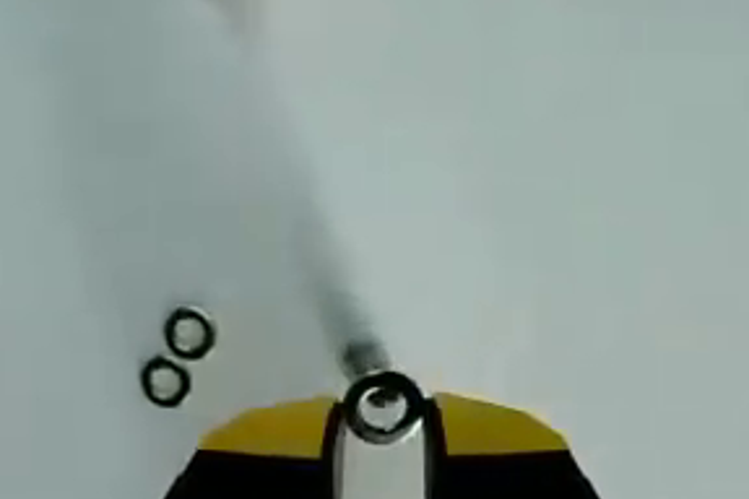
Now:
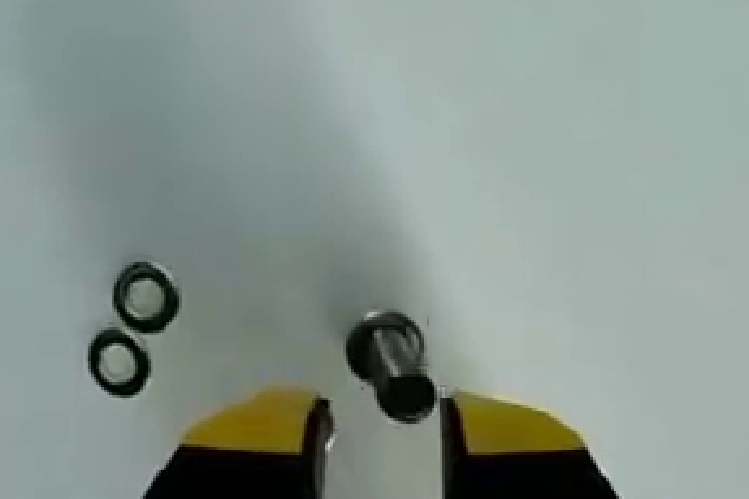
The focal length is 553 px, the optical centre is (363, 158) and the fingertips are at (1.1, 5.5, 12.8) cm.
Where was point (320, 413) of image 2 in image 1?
[338, 417]
